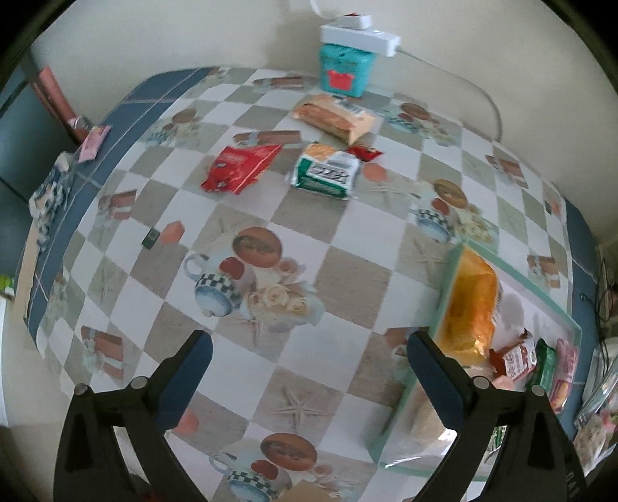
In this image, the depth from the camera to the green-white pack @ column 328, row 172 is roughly 22.7 cm.
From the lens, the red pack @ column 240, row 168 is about 20.9 cm away.
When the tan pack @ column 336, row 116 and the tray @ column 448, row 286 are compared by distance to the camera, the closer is the tray.
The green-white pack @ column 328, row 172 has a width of 6.2 cm.
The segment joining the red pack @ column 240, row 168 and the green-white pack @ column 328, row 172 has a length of 8.8 cm.
